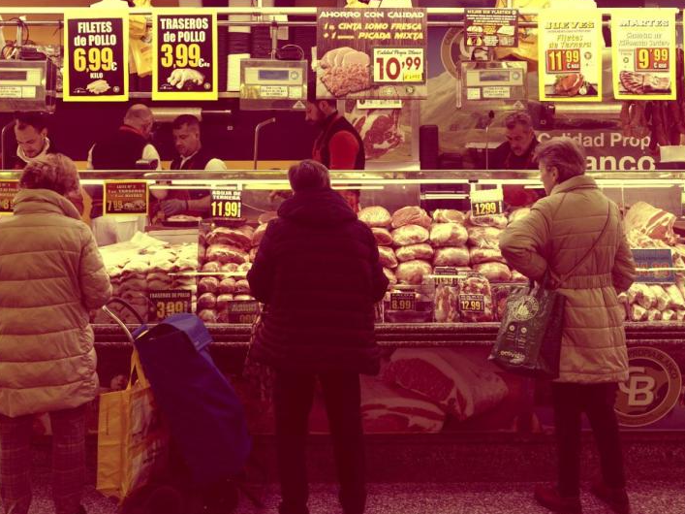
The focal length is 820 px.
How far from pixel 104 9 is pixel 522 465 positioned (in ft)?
11.1

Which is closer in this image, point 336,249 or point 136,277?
point 336,249

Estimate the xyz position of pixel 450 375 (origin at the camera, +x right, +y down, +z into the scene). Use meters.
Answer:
(0.55, 0.61, 4.24)

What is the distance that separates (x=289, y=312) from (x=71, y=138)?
6.34 metres

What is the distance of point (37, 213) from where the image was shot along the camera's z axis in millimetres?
3452

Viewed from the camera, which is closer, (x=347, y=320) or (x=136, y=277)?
(x=347, y=320)

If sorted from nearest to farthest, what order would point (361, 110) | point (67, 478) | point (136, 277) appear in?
point (67, 478)
point (136, 277)
point (361, 110)

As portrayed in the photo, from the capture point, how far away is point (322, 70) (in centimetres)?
454

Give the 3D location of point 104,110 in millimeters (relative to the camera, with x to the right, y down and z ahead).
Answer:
(-2660, -1638, 9078)

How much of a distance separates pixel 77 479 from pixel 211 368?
0.75 metres

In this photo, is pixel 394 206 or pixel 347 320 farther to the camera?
pixel 394 206

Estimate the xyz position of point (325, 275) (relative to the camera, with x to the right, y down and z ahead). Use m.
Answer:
(-0.08, 0.08, 3.57)

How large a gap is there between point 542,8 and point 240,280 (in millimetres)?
2425

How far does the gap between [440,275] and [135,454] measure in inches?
70.5

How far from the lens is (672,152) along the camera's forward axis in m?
5.41

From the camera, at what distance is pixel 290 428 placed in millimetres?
3668

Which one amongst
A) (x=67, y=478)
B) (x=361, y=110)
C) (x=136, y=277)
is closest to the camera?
(x=67, y=478)

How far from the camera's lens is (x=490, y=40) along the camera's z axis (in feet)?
15.2

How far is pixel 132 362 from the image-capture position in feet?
12.3

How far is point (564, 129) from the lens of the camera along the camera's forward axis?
8398mm

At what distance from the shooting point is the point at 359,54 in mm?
4562

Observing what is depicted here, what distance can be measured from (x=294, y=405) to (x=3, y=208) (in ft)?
6.56

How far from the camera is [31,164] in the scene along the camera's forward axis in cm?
350
